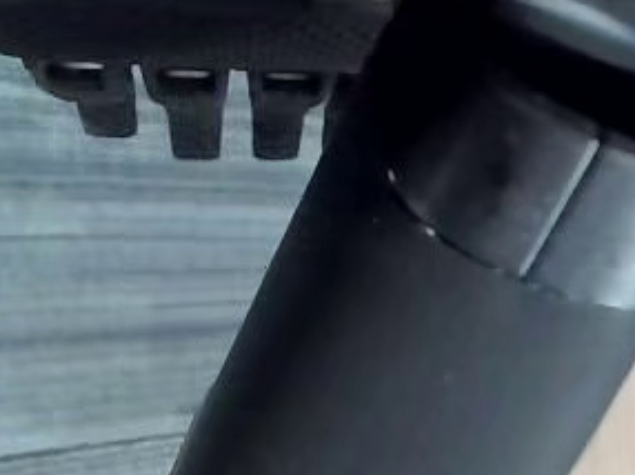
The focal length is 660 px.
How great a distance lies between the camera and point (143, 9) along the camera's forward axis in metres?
0.066

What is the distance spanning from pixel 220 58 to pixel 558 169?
0.054 m

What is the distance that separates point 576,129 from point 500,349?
0.017 meters

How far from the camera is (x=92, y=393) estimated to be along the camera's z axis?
568 millimetres

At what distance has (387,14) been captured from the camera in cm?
6.7

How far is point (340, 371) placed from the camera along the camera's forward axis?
0.174 ft

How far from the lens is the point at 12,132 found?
553mm

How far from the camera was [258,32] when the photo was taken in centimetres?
7.4

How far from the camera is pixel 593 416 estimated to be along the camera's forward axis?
5.6 cm

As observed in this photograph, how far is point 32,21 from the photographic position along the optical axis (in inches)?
2.67

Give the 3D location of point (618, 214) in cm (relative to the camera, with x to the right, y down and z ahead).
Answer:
(2.1, -0.2, 4.7)

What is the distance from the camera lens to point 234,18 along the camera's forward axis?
0.068 meters

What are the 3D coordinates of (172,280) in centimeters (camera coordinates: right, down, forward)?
(-13.6, 4.1, 60.9)

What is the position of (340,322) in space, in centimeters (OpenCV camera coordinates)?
(0.2, 0.7, 5.3)
